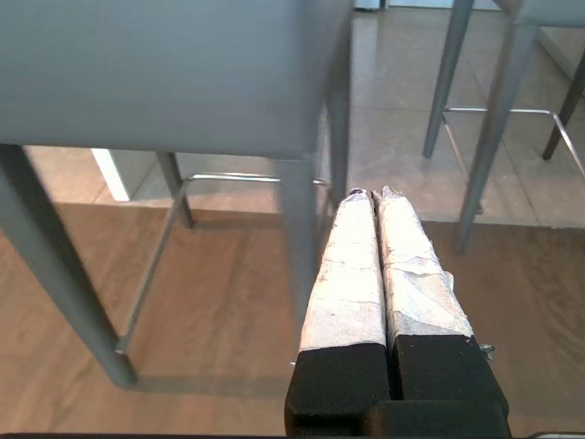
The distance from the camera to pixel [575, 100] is 110.0 centimetres.
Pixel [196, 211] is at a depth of 113.4 centimetres.
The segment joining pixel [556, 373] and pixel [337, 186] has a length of 59.3 centimetres.
